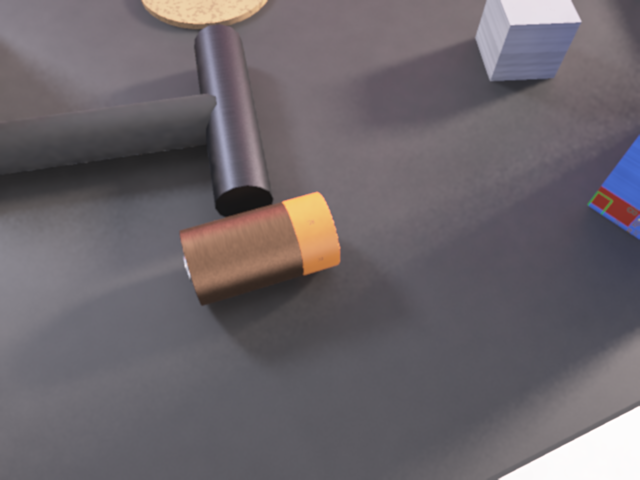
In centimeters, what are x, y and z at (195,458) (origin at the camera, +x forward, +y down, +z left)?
(20.6, 8.2, 4.7)

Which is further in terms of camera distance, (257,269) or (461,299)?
(461,299)

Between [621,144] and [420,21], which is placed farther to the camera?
[420,21]

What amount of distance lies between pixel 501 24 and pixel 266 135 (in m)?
0.139

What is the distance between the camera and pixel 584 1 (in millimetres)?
352

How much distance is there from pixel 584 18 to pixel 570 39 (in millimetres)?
68

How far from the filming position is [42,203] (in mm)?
265

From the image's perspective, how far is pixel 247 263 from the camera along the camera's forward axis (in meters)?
0.218

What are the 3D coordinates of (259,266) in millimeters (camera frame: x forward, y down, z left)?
(220, 11, 24)

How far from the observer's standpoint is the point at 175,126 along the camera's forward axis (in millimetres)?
264

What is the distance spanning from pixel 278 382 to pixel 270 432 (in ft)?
0.064

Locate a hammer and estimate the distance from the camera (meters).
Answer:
(163, 129), 0.264 meters

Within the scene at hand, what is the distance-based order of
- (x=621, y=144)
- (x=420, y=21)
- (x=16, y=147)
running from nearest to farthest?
1. (x=16, y=147)
2. (x=621, y=144)
3. (x=420, y=21)

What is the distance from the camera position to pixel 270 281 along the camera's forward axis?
227 millimetres

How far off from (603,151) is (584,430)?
0.486 ft

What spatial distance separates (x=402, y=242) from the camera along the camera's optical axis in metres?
0.256

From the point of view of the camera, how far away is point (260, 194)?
0.247m

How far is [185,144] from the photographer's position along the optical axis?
272 millimetres
